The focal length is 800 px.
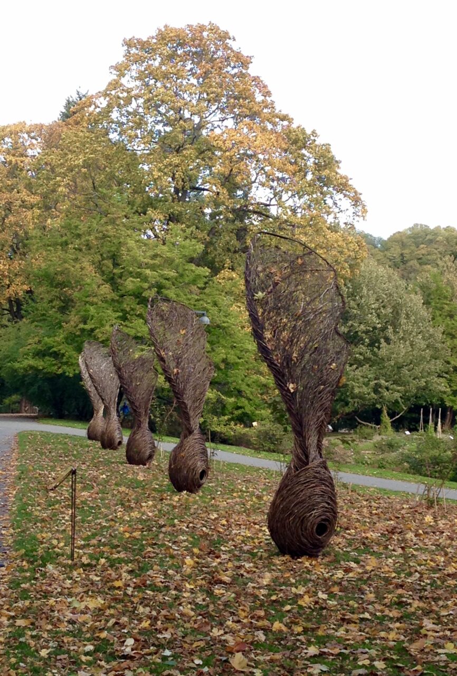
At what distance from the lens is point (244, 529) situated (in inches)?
429

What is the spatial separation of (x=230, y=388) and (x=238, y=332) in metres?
2.11

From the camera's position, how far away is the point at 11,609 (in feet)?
23.2

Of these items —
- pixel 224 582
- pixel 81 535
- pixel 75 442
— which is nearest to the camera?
pixel 224 582

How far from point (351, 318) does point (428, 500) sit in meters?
28.5

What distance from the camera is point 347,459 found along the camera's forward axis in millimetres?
24188

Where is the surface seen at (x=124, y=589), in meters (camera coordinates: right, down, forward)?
(-1.01, 2.43, 7.79)

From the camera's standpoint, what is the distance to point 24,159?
43.3m

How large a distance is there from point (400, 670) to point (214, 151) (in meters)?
28.6

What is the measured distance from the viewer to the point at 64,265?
34844 millimetres

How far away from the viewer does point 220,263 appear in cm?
3466

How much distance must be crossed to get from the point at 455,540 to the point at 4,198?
36.6 meters

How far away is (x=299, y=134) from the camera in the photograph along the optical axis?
113ft

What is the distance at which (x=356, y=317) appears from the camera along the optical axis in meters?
41.7

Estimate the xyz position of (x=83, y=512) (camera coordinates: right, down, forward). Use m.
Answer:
(-2.20, 2.65, 12.21)

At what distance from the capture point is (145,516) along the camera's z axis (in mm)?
11922

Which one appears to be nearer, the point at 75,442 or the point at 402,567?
the point at 402,567

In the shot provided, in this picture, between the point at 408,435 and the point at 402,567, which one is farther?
the point at 408,435

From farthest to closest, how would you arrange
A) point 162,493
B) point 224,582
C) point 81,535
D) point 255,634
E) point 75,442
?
point 75,442, point 162,493, point 81,535, point 224,582, point 255,634

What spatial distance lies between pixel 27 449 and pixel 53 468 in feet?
15.9

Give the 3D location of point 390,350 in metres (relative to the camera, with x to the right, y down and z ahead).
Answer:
(8.04, 0.62, 40.00)

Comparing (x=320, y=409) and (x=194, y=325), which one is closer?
(x=320, y=409)

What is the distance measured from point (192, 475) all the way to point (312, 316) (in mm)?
5940
